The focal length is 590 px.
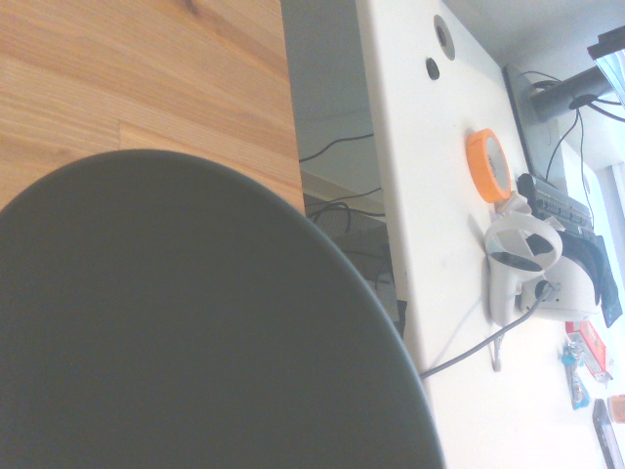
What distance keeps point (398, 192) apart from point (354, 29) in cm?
52.0

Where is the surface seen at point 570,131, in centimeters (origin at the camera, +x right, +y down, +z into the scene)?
(67.4, -28.4, 154.0)

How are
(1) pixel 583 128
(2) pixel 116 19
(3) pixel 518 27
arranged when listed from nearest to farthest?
(2) pixel 116 19, (3) pixel 518 27, (1) pixel 583 128

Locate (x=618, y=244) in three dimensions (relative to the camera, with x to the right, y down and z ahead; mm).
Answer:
(1011, 11, 1954)

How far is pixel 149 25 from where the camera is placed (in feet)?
1.309

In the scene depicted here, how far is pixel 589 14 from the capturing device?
1.116m

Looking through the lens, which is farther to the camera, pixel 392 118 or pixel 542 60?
pixel 542 60

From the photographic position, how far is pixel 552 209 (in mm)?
1075

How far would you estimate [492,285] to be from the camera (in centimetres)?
76.0

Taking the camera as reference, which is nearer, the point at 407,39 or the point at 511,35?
the point at 407,39

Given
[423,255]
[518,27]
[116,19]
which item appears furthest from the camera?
[518,27]

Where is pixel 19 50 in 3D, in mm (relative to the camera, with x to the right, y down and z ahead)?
(-153, -101, 313)

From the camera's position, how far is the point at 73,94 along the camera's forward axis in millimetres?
334

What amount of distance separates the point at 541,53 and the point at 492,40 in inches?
6.01

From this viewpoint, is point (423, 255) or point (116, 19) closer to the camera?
point (116, 19)

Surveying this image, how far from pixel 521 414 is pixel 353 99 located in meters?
0.737

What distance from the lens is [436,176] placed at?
28.27 inches

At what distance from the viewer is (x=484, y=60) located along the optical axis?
1043mm

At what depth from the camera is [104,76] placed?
1.167 feet

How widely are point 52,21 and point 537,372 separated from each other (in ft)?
2.556

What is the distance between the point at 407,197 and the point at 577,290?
1.066 ft

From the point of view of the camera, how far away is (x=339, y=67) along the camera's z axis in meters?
1.134

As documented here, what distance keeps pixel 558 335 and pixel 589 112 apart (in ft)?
2.339
